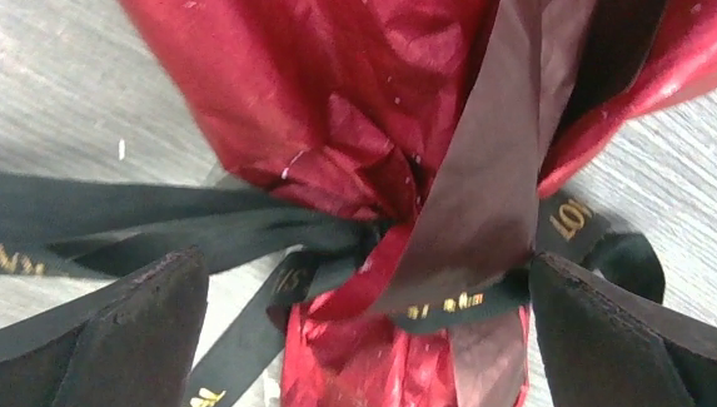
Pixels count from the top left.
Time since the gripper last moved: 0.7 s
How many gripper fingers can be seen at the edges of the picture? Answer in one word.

Two

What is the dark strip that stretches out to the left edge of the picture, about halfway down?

It is a black ribbon with gold lettering on it.

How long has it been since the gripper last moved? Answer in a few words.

0.7 s

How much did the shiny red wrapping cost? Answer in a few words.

The photo can't tell.

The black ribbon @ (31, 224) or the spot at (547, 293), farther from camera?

The black ribbon @ (31, 224)

